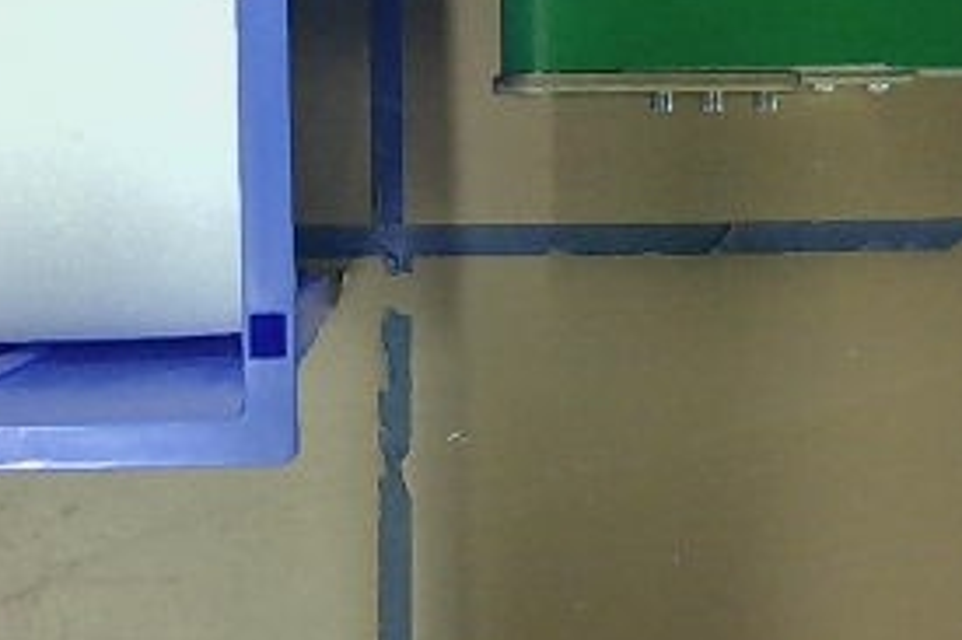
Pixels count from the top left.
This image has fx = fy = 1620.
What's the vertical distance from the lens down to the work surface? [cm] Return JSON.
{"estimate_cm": 50}
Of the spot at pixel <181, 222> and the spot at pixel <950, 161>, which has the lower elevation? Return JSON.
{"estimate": "spot at pixel <950, 161>"}
